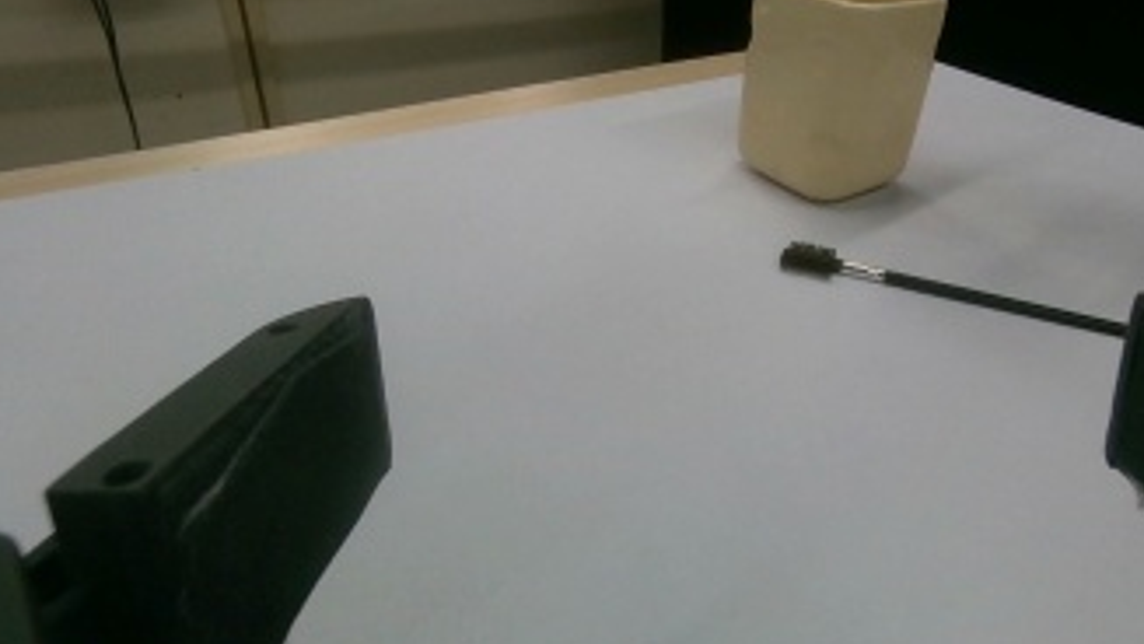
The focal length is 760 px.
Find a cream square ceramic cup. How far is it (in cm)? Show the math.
Location: (837, 61)
Endpoints: (745, 63), (922, 105)
Size in the image = √((922 - 745)² + (105 - 63)²) = 182 px
Actual size ≈ 9.9 cm
Distance = focal length × actual size / size in the image = 760 × 9.9 / 182 = 41.3 cm
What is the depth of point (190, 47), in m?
1.285
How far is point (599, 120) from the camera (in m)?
0.508
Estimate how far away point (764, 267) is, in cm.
36.1
